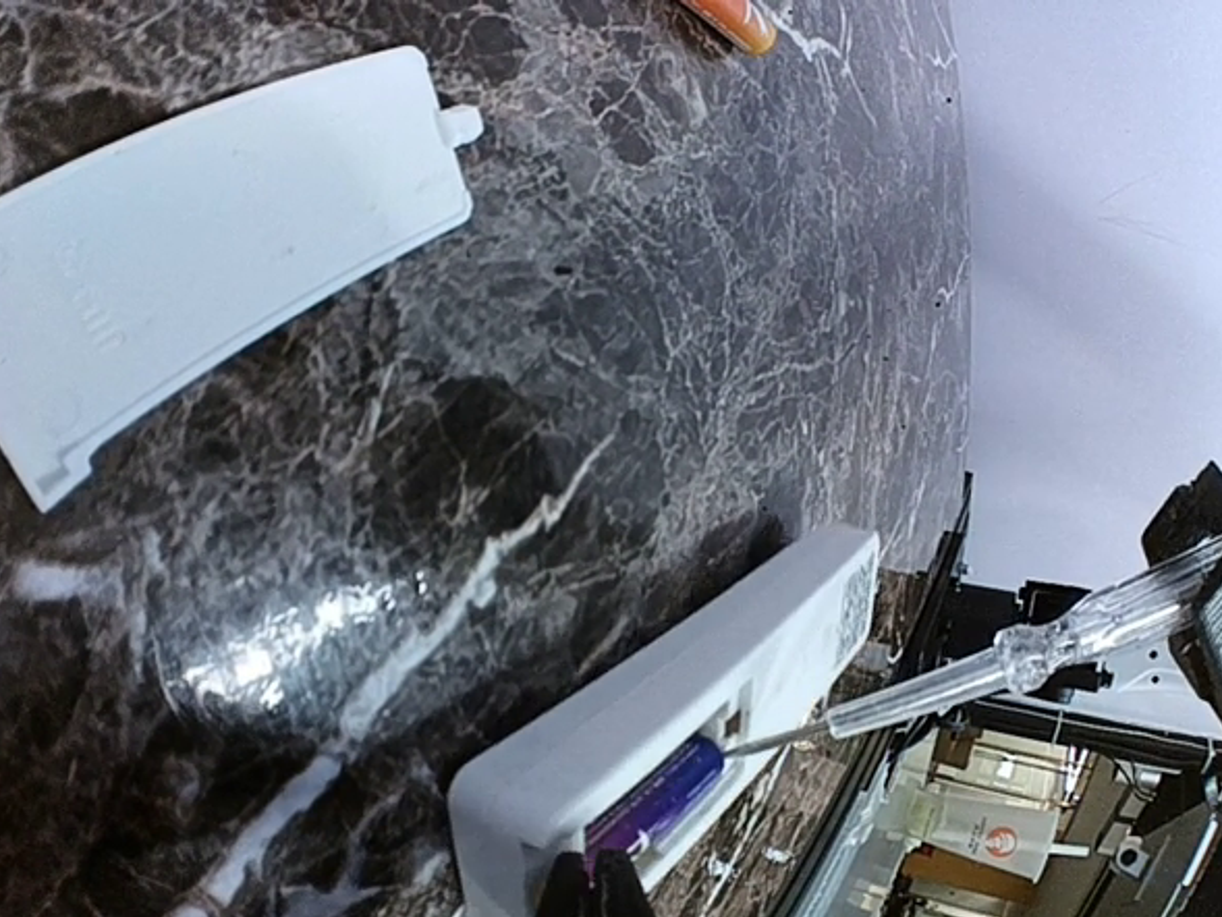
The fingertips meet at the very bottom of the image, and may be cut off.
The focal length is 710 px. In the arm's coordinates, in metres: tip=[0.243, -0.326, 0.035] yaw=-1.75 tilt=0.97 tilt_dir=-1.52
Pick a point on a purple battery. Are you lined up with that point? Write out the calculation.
Purple battery: pixel (644, 818)
Where the gripper would land if lowered straight down: (478, 823)
Offset right in the image ≈ 0.016 m
Offset up in the image ≈ -0.001 m
Image right, in the arm's axes = (cos(yaw), sin(yaw)) = (cos(-1.75), sin(-1.75)) = (-0.178, -0.984)
Image up, in the arm's axes = (-sin(yaw), cos(yaw)) = (0.984, -0.178)
Move = offset right × image right + offset up × image up = 0.016 × (-0.178, -0.984) + (-0.001) × (0.984, -0.178) = (-0.004, -0.016) m
Goal = tip + move = (0.243, -0.326) + (-0.004, -0.016) = (0.239, -0.342) m
Distance to move = √((-0.004)² + (-0.016)²) = 0.016 m
Lined up (within 0.02 m)? 0.016 < 0.02, so yes
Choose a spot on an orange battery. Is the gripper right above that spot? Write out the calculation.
Orange battery: pixel (741, 30)
Where the gripper would land if lowered straight down: (478, 823)
Offset right in the image ≈ 0.075 m
Offset up in the image ≈ 0.141 m
Image right, in the arm's axes = (cos(yaw), sin(yaw)) = (cos(-1.75), sin(-1.75)) = (-0.178, -0.984)
Image up, in the arm's axes = (-sin(yaw), cos(yaw)) = (0.984, -0.178)
Move = offset right × image right + offset up × image up = 0.075 × (-0.178, -0.984) + 0.141 × (0.984, -0.178) = (0.125, -0.099) m
Goal = tip + move = (0.243, -0.326) + (0.125, -0.099) = (0.368, -0.425) m
Distance to move = √(0.125² + (-0.099)²) = 0.159 m
Lined up (within 0.02 m)? 0.159 ≥ 0.02, so no
